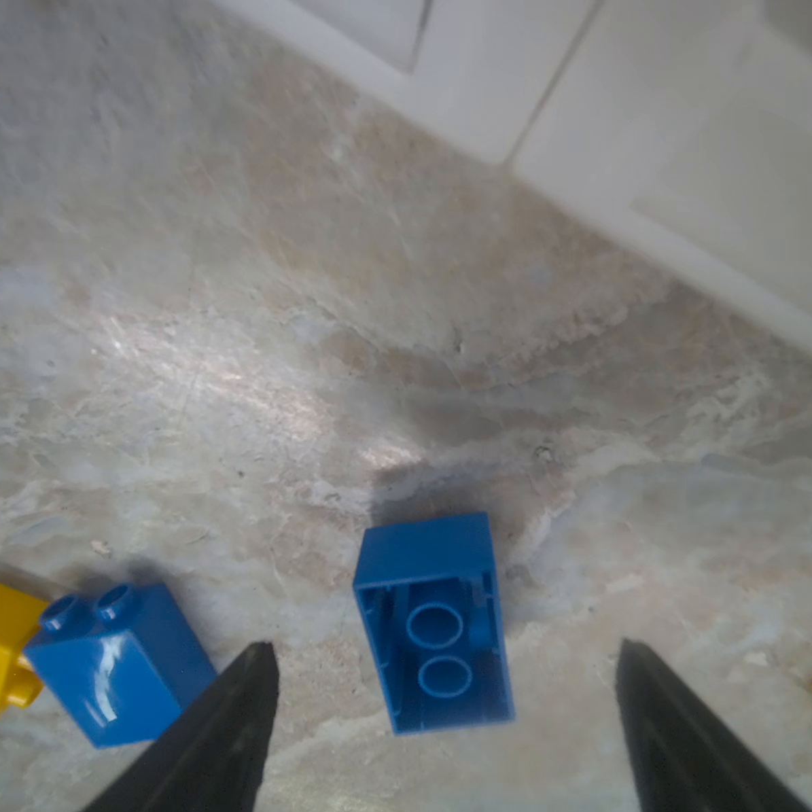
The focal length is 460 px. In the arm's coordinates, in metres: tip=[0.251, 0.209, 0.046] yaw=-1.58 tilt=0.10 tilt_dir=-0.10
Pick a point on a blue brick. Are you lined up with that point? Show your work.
Blue brick: at (424, 575)
Going straight down, the gripper lands at: (444, 618)
Error right in the picture ≈ -0.004 m
Error up in the picture ≈ 0.013 m
Picture right, in the arm's axes = (cos(yaw), sin(yaw)) = (cos(-1.58), sin(-1.58)) = (-0.009, -1.000)
Picture up, in the arm's axes = (-sin(yaw), cos(yaw)) = (1.000, -0.009)
Move = error right · picture right + error up · picture up = -0.004 · (-0.009, -1.000) + 0.013 · (1.000, -0.009) = (0.013, 0.004) m
Target = tip + move = (0.251, 0.209) + (0.013, 0.004) = (0.264, 0.213) m
Length of the move = √(0.013² + 0.004²) = 0.014 m
Lined up (within 0.02 m)? 0.014 < 0.02, so yes
